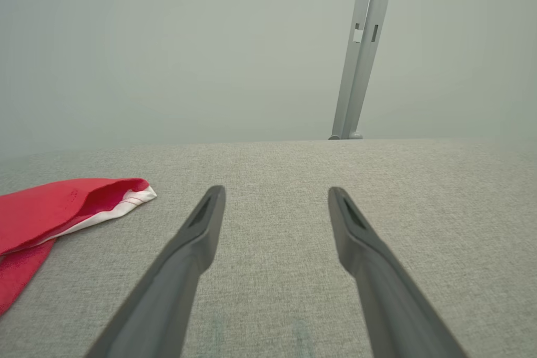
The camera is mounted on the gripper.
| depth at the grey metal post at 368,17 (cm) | 55 |
